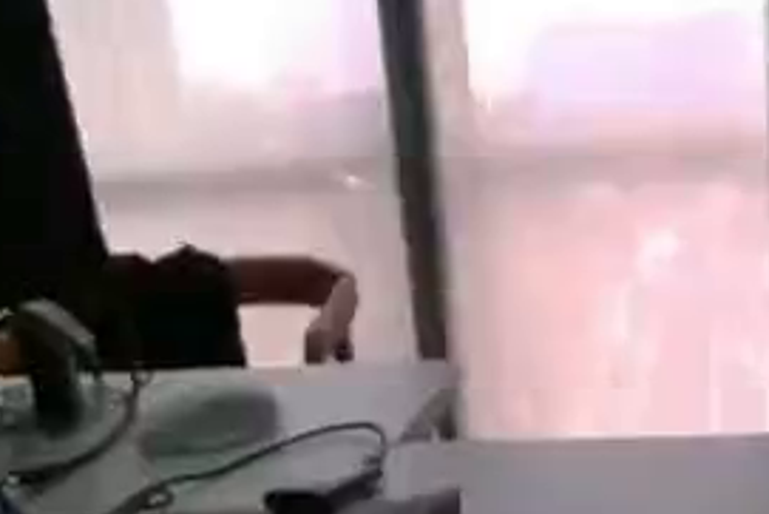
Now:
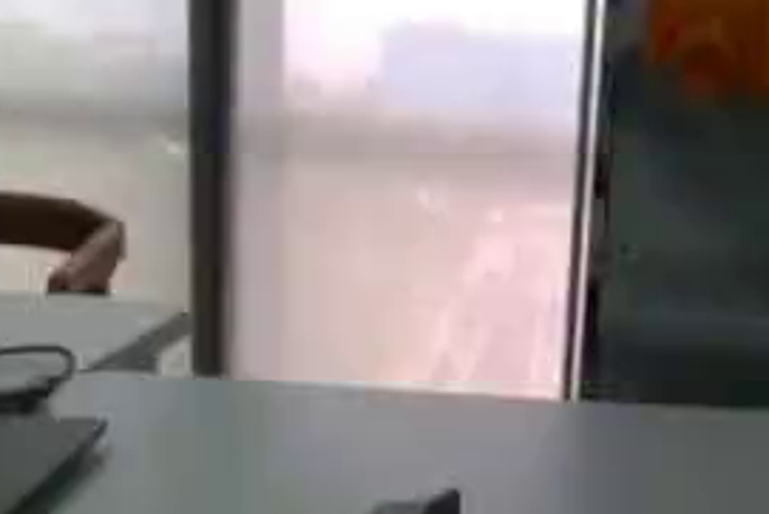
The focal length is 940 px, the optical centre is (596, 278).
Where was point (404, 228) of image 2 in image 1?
[609, 245]
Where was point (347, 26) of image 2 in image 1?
[534, 57]
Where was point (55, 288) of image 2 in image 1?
[315, 349]
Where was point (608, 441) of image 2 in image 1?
out of view
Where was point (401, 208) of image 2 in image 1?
[605, 226]
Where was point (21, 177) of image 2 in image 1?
[257, 239]
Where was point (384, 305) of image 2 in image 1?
[598, 321]
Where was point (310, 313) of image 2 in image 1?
[529, 337]
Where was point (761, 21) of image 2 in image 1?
out of view
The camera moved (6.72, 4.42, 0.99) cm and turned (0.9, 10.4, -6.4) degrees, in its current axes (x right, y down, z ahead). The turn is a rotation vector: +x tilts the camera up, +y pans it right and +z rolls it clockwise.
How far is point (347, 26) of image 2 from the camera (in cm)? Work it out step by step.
Same point in image 1: (534, 57)
Lens distortion: small
Corrected for the turn = (534, 57) rotated by (-0.9, -10.4, 6.4) degrees = (385, 52)
Parallax in x = 385 − 347 = 38 px
Pixels from centre = 385 − 596 = -211 px
Depth = (focal length × move right − pixels from centre × move ahead) ÷ parallax = (940 × 6.72 − (-211) × 0.99) ÷ 38 = (6316.8 − (-208.89)) ÷ 38 = 6525.69 ÷ 38 = 171.7 cm
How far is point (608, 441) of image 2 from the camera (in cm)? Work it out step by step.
Same point in image 1: out of view, so can't triangulate
Depth ≈ 56.3 cm
